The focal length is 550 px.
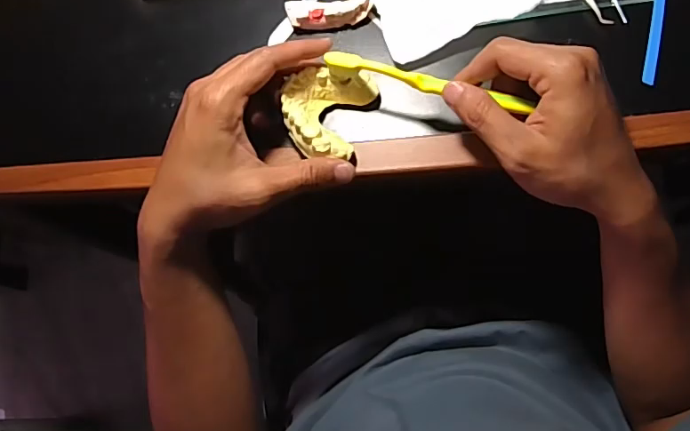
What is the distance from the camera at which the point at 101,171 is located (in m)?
0.403

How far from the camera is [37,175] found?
40.7 centimetres

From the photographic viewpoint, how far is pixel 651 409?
36.8 cm

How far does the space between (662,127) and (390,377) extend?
29.1cm

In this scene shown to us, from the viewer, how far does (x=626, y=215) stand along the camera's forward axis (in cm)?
28.7

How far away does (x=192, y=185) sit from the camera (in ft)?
1.053

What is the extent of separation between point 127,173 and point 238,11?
0.512 feet

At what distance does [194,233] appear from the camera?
1.100 ft

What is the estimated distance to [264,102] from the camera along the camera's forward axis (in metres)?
0.381

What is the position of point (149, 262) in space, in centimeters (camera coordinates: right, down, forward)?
(-12.6, 3.4, 33.9)

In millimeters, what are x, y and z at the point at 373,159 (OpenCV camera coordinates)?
(19, -36, 358)

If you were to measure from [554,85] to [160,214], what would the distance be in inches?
9.65

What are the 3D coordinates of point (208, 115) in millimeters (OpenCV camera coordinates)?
(-83, -59, 318)

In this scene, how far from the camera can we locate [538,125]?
0.289m

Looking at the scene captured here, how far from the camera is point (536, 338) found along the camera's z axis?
471 mm
